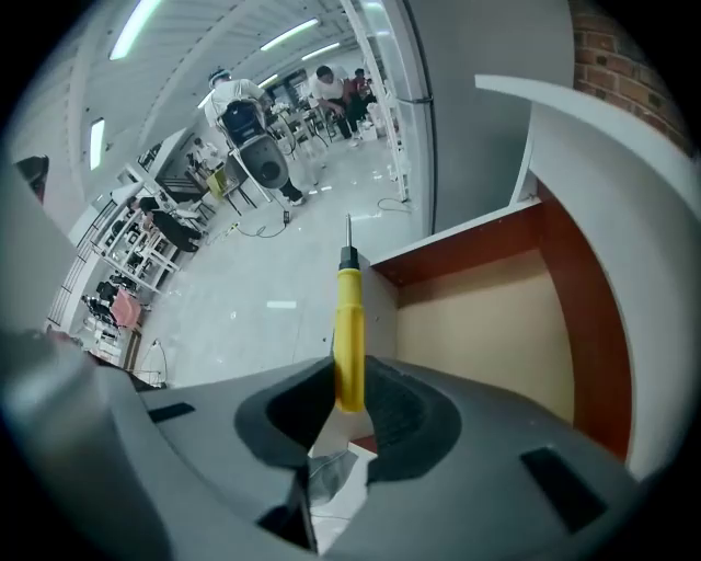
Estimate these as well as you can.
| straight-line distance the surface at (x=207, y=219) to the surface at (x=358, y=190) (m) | 3.98 |
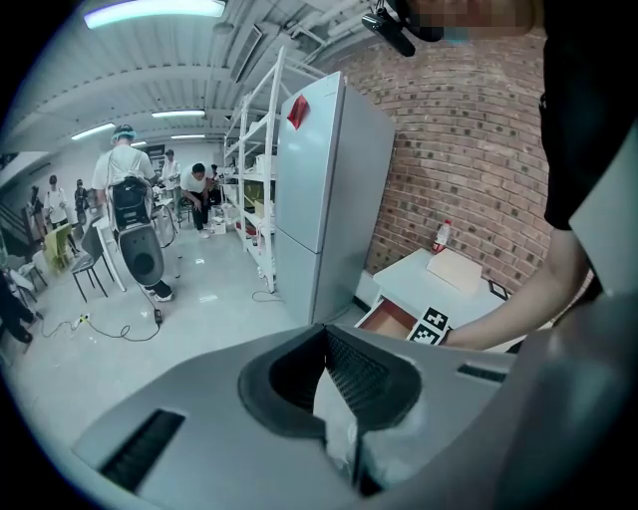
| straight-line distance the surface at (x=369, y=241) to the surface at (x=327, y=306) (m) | 0.59 |
